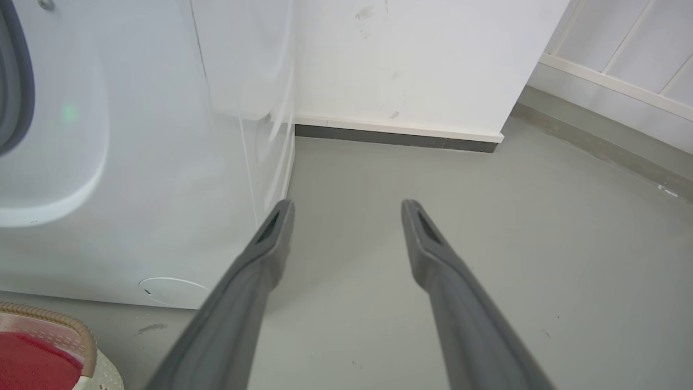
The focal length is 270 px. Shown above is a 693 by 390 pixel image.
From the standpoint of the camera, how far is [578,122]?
110.6 centimetres

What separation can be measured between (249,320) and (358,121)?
0.862m

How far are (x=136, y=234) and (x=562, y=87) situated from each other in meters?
1.666

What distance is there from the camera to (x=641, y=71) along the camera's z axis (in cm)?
101.1

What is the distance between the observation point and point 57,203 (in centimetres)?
28.6

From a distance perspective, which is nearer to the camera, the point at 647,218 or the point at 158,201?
the point at 158,201

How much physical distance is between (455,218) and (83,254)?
727 millimetres

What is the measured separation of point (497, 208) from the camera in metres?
0.757

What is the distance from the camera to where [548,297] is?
0.571 m

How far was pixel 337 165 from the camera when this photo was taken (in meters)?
0.828

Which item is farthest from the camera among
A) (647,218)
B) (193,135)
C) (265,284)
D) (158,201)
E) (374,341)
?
(647,218)

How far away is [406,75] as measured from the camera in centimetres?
78.6

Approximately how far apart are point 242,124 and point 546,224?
811 mm

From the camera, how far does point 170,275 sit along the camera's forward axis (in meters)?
0.367

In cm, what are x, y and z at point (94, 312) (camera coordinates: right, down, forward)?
(-43.1, 20.1, 44.6)

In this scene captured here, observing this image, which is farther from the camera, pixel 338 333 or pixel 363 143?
pixel 363 143

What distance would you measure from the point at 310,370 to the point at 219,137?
15.51 inches

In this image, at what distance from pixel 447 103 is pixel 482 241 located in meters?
0.440

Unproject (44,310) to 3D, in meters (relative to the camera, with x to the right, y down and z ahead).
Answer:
(-0.370, 0.142, 0.310)

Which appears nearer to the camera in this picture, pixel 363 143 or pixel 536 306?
pixel 536 306

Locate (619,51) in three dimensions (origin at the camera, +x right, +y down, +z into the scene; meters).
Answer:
(1.087, -0.568, 1.027)

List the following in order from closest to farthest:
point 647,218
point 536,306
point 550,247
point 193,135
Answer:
point 193,135
point 536,306
point 550,247
point 647,218

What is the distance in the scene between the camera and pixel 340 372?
43.5cm
